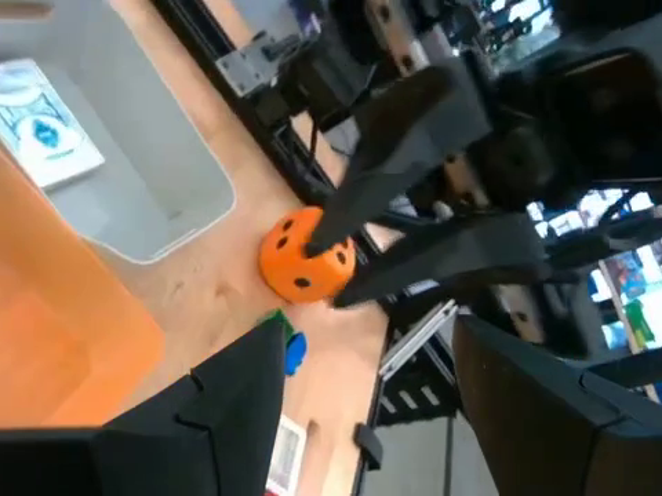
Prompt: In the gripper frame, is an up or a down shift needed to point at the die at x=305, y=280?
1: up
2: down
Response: 2

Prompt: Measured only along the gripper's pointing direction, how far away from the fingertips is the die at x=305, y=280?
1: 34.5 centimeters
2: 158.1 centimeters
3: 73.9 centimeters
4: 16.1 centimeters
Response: 1

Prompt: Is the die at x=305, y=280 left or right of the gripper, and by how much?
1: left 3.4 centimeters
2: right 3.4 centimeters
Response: 1

